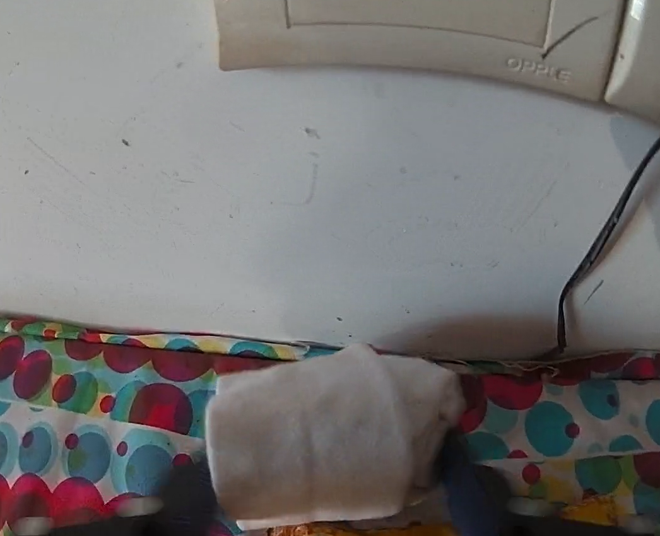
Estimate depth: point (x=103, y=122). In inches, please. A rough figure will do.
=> It's roughly 4 in from the lens.
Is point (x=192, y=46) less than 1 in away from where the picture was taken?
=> Nope.
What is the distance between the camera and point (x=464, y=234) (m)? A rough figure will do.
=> I'd say 0.11 m.
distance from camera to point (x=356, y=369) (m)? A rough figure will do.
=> 0.10 m.
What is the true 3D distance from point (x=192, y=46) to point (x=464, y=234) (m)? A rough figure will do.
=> I get 0.09 m.
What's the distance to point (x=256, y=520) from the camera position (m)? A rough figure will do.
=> I'd estimate 0.09 m.
